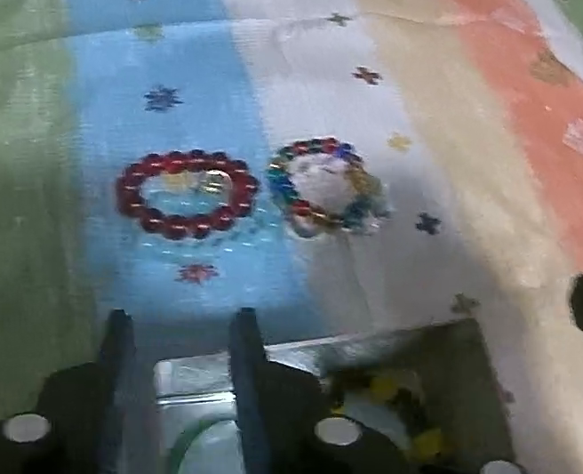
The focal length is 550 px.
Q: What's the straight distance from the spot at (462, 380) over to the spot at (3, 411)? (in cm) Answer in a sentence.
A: The estimated distance from the spot at (3, 411) to the spot at (462, 380) is 21 cm.
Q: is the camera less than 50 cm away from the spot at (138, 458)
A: yes
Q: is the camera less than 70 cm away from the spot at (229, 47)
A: yes
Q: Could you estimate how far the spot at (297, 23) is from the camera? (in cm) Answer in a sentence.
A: The distance between the camera and the spot at (297, 23) comes out to 38 cm.
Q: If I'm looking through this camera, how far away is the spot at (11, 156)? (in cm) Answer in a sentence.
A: The spot at (11, 156) lies at roughly 28 cm from the camera.
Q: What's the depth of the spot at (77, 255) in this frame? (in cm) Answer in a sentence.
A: From where the picture was taken, the spot at (77, 255) is about 26 cm away.
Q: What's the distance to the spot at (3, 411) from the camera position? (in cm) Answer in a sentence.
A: From the lens, the spot at (3, 411) is about 21 cm away.
